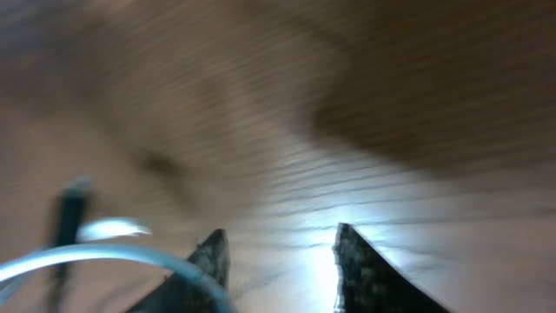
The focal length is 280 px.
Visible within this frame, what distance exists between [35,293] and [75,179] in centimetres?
14.9

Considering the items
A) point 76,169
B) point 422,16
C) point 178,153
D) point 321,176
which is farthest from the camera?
point 76,169

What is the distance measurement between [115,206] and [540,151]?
0.819ft

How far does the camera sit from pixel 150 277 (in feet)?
0.68

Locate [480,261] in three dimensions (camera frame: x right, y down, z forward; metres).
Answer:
(0.092, 0.047, 0.125)

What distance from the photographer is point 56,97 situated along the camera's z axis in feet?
0.70

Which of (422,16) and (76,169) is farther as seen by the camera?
(76,169)

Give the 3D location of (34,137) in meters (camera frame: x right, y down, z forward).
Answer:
(-0.202, -0.015, 0.233)

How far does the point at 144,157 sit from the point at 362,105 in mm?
144

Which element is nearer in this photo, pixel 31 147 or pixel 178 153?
pixel 178 153

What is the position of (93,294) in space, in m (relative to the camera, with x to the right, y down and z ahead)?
(-0.156, 0.119, 0.239)

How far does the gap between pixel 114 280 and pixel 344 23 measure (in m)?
0.25

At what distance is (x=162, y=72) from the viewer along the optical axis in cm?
17.3

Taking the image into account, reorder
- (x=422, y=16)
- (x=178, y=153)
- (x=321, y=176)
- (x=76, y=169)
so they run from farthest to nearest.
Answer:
(x=76, y=169) → (x=178, y=153) → (x=321, y=176) → (x=422, y=16)

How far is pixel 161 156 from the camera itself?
0.18 meters

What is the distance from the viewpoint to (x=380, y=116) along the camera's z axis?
0.13 meters

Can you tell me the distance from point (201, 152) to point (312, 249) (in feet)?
0.28

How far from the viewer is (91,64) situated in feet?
0.64

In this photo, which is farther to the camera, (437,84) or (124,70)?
(124,70)

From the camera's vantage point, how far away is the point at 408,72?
0.12 metres

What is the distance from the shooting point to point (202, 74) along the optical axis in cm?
16.3

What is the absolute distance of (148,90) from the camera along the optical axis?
17.9 cm

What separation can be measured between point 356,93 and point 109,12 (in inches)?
6.58
